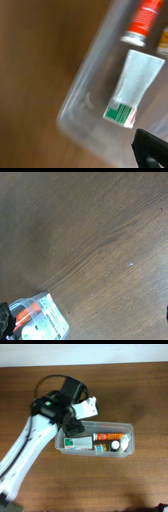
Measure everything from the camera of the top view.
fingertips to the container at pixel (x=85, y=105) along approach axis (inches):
7.4
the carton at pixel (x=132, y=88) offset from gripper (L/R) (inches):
4.4 to the right
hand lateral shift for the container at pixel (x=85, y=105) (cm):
4.8 to the right
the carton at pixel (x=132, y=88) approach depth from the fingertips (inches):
5.6
